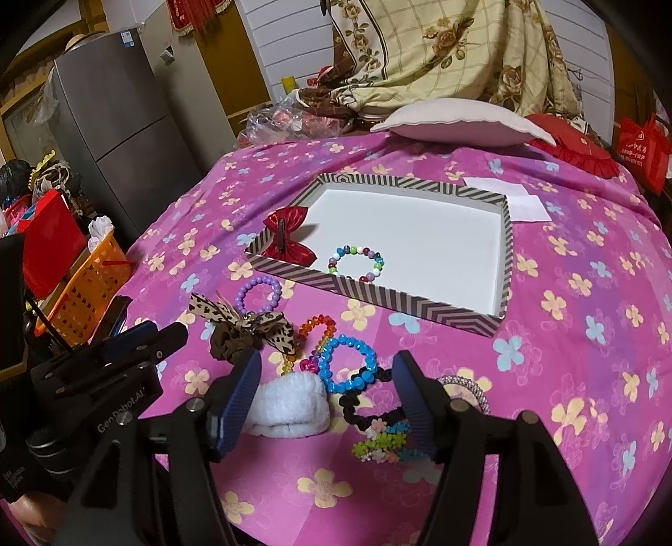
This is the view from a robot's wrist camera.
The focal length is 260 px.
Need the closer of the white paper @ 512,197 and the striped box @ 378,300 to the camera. The striped box.
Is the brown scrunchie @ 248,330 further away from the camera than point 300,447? Yes.
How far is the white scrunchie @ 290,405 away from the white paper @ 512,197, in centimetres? 44.1 cm.
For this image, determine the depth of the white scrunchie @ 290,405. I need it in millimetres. 188 mm.
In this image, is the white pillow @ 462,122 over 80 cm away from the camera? No.
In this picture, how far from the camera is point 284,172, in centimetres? 60.7 cm.
